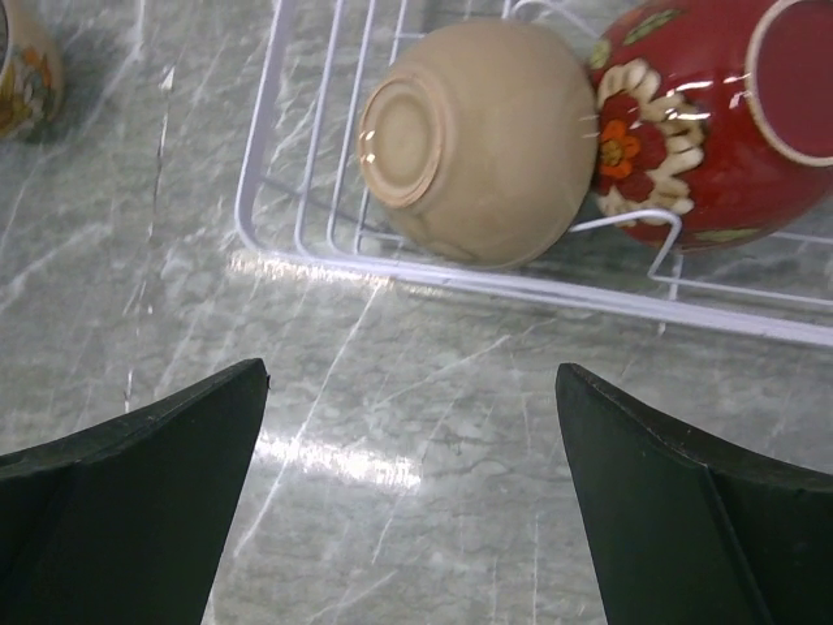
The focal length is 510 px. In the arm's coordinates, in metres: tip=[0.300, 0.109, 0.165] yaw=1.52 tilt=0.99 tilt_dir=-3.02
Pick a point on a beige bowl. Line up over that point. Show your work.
Beige bowl: at (478, 126)
Where the gripper would land: (486, 364)
Gap right in the image ≈ 0.015 m
Gap up in the image ≈ 0.088 m
Image right, in the arm's axes = (cos(yaw), sin(yaw)) = (cos(1.52), sin(1.52)) = (0.051, 0.999)
Image up, in the arm's axes = (-sin(yaw), cos(yaw)) = (-0.999, 0.051)
Move = gap right × image right + gap up × image up = 0.015 × (0.051, 0.999) + 0.088 × (-0.999, 0.051) = (-0.087, 0.019) m
New position = tip + move = (0.300, 0.109) + (-0.087, 0.019) = (0.213, 0.128) m
Length of the move = √((-0.087)² + 0.019²) = 0.089 m
Lined up already (within 0.02 m)? 0.089 ≥ 0.02, so no
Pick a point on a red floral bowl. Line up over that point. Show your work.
Red floral bowl: at (716, 87)
Where the gripper would land: (486, 364)
Gap right in the image ≈ 0.095 m
Gap up in the image ≈ 0.095 m
Image right, in the arm's axes = (cos(yaw), sin(yaw)) = (cos(1.52), sin(1.52)) = (0.051, 0.999)
Image up, in the arm's axes = (-sin(yaw), cos(yaw)) = (-0.999, 0.051)
Move = gap right × image right + gap up × image up = 0.095 × (0.051, 0.999) + 0.095 × (-0.999, 0.051) = (-0.090, 0.100) m
New position = tip + move = (0.300, 0.109) + (-0.090, 0.100) = (0.210, 0.209) m
Length of the move = √((-0.090)² + 0.100²) = 0.135 m
Lined up already (within 0.02 m)? 0.135 ≥ 0.02, so no
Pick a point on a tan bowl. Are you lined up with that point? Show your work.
Tan bowl: at (30, 57)
Where the gripper would land: (486, 364)
Gap right in the image ≈ -0.287 m
Gap up in the image ≈ 0.196 m
Image right, in the arm's axes = (cos(yaw), sin(yaw)) = (cos(1.52), sin(1.52)) = (0.051, 0.999)
Image up, in the arm's axes = (-sin(yaw), cos(yaw)) = (-0.999, 0.051)
Move = gap right × image right + gap up × image up = -0.287 × (0.051, 0.999) + 0.196 × (-0.999, 0.051) = (-0.210, -0.277) m
New position = tip + move = (0.300, 0.109) + (-0.210, -0.277) = (0.090, -0.168) m
Length of the move = √((-0.210)² + (-0.277)²) = 0.348 m
Lined up (within 0.02 m)? 0.348 ≥ 0.02, so no
